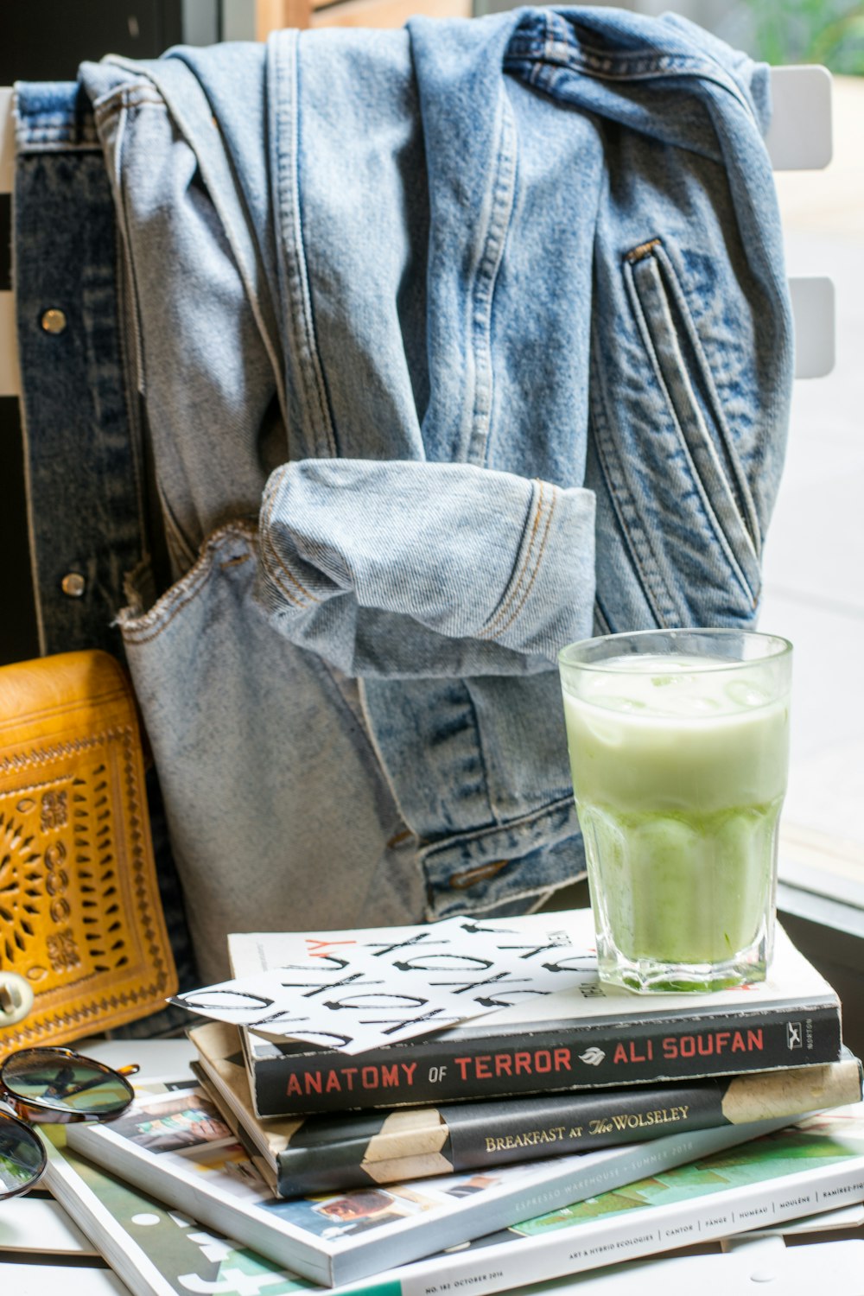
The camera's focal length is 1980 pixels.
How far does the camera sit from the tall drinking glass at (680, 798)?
30.0 in

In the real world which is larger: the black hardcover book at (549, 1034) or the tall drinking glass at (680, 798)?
The black hardcover book

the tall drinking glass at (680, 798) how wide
3.2 in

